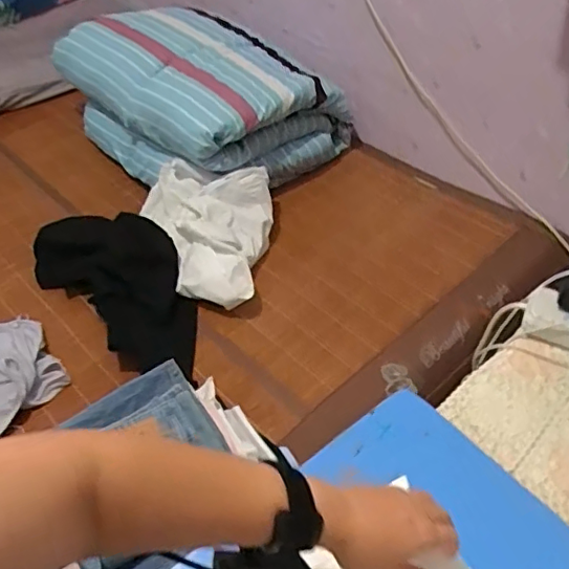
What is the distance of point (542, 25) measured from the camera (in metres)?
1.22

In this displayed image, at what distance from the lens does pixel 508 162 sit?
1.38m

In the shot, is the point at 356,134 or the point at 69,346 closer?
the point at 69,346

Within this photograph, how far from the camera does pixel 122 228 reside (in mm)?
1315

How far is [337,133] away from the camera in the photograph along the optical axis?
1564 millimetres

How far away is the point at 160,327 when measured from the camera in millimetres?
1194

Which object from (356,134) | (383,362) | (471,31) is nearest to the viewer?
(383,362)

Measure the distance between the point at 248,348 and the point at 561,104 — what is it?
2.687 feet

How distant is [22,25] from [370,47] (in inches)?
47.62

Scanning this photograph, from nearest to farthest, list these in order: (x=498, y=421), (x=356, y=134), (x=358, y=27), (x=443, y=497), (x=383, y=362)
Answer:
(x=443, y=497), (x=498, y=421), (x=383, y=362), (x=358, y=27), (x=356, y=134)

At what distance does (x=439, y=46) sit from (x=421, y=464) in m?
1.03

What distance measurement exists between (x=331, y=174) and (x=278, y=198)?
7.12 inches

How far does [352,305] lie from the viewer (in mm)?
1246

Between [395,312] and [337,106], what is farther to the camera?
[337,106]

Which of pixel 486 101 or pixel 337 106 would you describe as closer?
pixel 486 101

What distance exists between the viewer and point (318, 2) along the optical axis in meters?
1.48

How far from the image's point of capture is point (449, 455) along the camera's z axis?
0.65m

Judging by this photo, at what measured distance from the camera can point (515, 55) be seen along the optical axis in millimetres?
1284

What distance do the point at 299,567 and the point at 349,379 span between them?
0.71 m

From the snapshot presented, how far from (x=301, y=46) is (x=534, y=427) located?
119.4cm

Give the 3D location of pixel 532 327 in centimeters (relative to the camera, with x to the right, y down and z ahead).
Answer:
(30.8, 5.3, 75.9)

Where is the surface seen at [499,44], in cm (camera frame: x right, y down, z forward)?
(45.4, -51.0, 128.5)

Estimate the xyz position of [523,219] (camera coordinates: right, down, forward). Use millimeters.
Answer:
(552, -151, 1410)
